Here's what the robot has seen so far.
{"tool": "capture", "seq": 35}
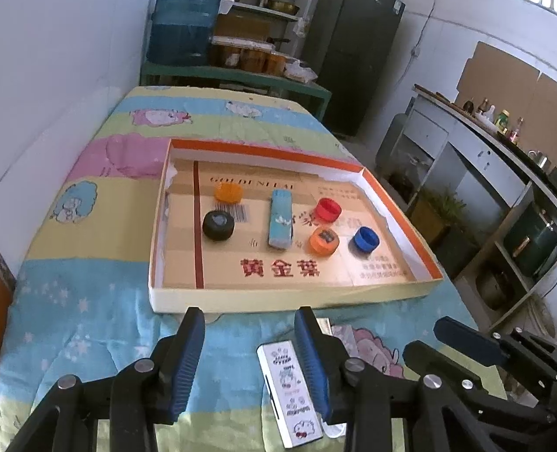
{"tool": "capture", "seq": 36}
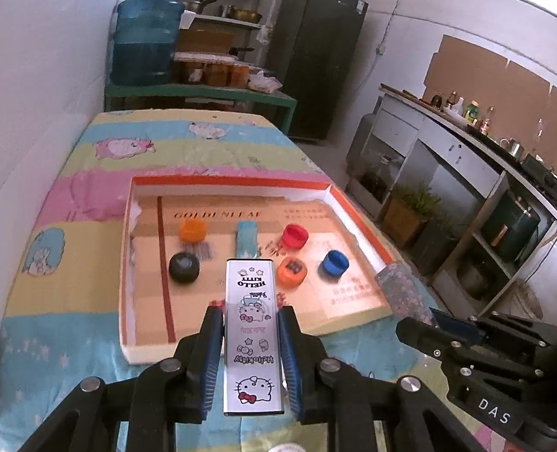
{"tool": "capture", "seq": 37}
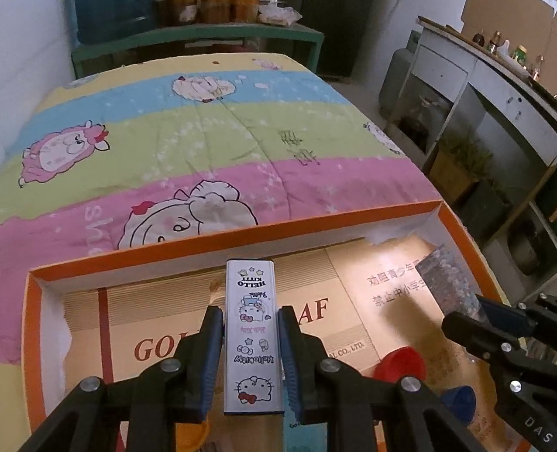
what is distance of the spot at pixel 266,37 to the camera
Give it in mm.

701

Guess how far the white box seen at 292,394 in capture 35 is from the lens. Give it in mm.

152

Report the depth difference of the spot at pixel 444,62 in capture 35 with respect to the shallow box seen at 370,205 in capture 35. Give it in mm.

1114

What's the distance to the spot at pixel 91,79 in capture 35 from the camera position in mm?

303

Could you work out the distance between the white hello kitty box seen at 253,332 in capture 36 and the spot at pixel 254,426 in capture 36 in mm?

107

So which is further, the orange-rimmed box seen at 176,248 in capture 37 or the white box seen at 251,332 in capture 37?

orange-rimmed box

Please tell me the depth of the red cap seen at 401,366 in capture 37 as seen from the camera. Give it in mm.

124

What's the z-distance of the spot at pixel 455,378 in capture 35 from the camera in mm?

100

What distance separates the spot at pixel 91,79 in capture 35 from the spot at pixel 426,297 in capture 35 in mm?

567

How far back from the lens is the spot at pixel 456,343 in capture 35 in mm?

144

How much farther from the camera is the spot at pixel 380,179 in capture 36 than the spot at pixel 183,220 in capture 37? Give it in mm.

1431

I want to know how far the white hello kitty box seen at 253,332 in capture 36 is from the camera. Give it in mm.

111

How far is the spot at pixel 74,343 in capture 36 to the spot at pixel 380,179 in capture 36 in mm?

1705

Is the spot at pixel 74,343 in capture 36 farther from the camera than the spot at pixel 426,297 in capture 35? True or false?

false

